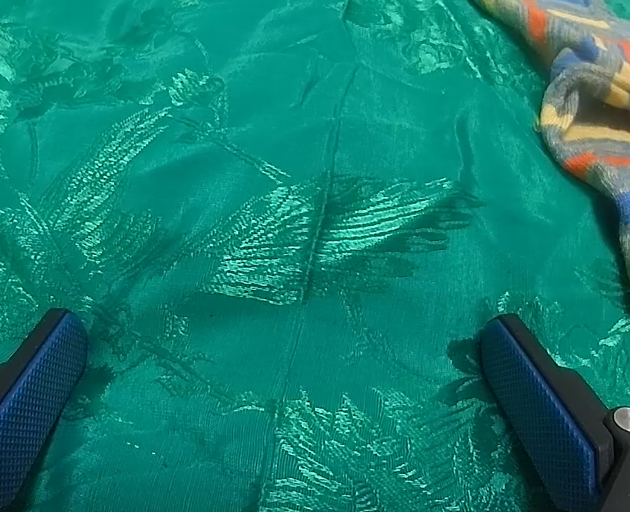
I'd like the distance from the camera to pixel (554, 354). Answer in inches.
About 4.0 in
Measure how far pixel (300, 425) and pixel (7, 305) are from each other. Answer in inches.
About 2.6 in
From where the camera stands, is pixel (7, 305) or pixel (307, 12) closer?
Pixel (7, 305)
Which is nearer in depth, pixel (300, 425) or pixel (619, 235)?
Pixel (300, 425)
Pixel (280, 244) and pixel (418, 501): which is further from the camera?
Pixel (280, 244)
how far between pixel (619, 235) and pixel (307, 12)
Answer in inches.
About 5.9 in
